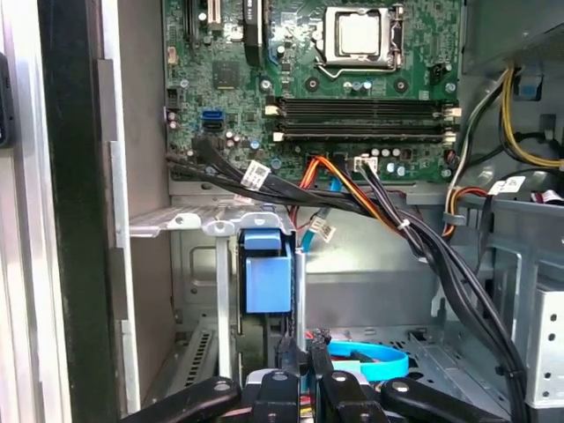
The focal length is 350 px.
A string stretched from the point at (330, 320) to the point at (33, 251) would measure 278 millimetres.
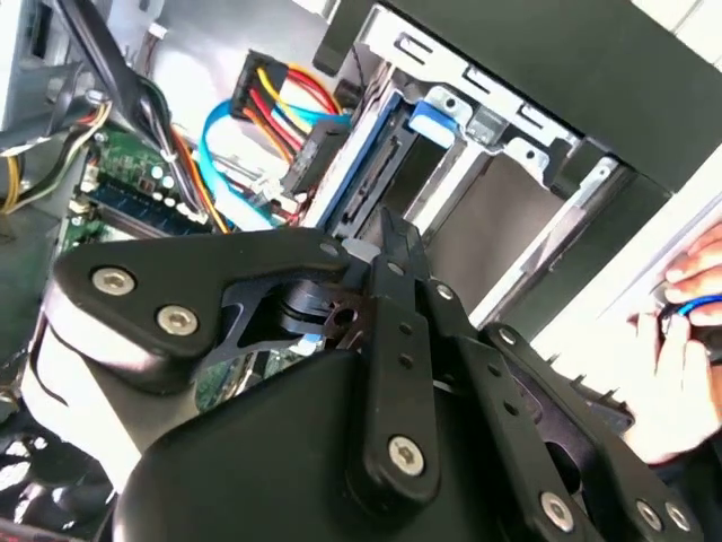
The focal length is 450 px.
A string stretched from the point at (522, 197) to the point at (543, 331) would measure 82 millimetres.
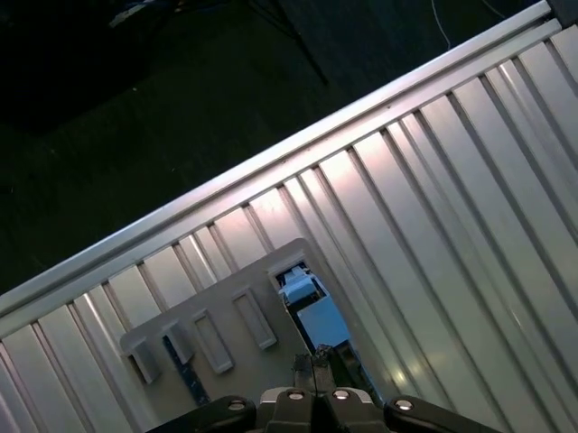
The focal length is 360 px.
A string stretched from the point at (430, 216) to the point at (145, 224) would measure 284 millimetres.
